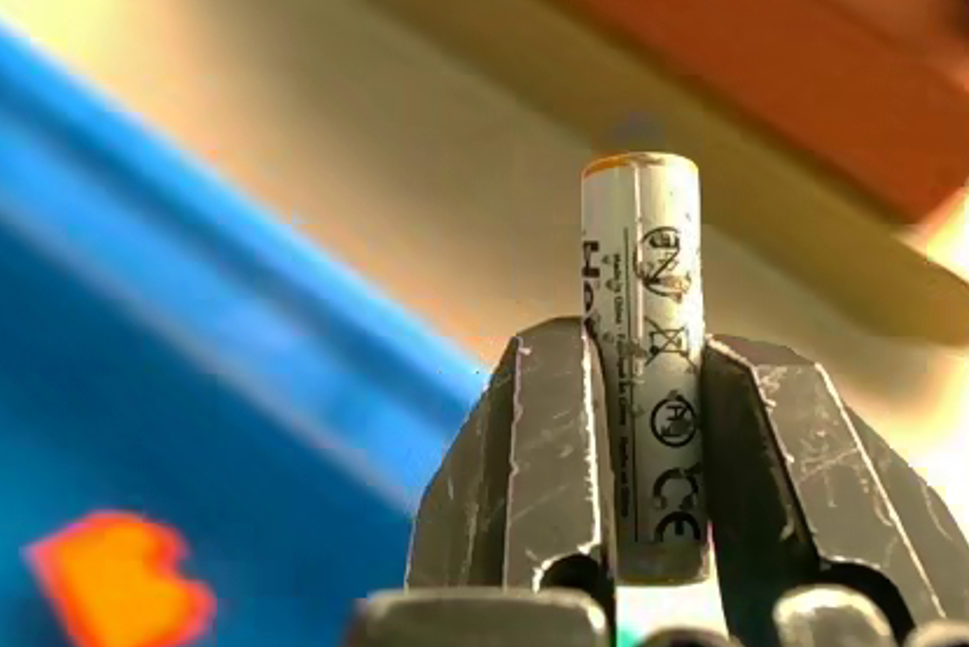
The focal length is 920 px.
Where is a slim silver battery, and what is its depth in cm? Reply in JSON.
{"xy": [640, 197], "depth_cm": 9.7}
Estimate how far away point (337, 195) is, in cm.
28.6
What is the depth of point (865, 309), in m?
0.325
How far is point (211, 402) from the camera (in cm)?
23.1
